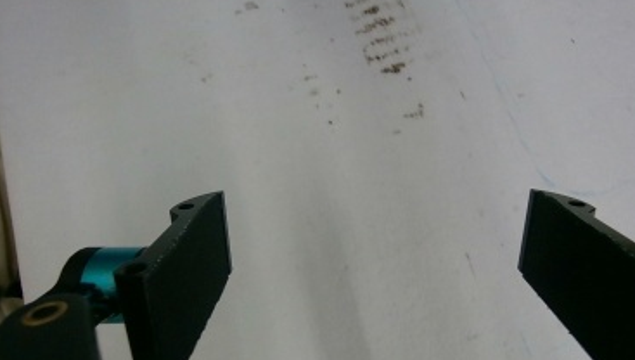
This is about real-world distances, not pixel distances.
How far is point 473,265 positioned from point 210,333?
0.499 feet

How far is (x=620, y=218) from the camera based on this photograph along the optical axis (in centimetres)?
22.2

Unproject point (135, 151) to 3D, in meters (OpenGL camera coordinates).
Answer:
(-0.107, 0.017, -0.227)

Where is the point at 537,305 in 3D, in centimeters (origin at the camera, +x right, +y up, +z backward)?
(12.7, -7.3, -20.9)

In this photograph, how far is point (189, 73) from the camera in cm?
24.0

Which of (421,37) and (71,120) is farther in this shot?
(421,37)

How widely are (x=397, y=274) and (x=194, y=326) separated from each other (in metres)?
0.152

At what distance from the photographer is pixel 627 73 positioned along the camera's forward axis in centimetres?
24.8

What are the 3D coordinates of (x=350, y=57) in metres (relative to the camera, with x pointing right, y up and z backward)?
(0.022, 0.079, -0.246)

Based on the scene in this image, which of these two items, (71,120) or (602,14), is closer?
(71,120)

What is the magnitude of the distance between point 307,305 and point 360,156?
0.092 metres

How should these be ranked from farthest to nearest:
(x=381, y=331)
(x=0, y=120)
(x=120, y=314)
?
(x=0, y=120) > (x=381, y=331) > (x=120, y=314)

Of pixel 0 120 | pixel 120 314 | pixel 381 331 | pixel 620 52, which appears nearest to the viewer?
pixel 120 314

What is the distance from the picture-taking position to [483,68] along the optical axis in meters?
0.246

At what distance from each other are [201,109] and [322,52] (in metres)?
0.085

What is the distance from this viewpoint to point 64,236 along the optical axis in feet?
0.700

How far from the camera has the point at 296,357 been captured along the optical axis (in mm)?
200

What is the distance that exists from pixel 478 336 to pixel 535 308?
0.125ft

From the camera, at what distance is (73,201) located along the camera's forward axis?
21.8 cm

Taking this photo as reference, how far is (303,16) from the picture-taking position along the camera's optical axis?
9.94 inches

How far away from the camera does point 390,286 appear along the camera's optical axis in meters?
0.210

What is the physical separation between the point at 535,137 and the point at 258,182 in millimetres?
177

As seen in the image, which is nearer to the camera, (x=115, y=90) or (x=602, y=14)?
(x=115, y=90)
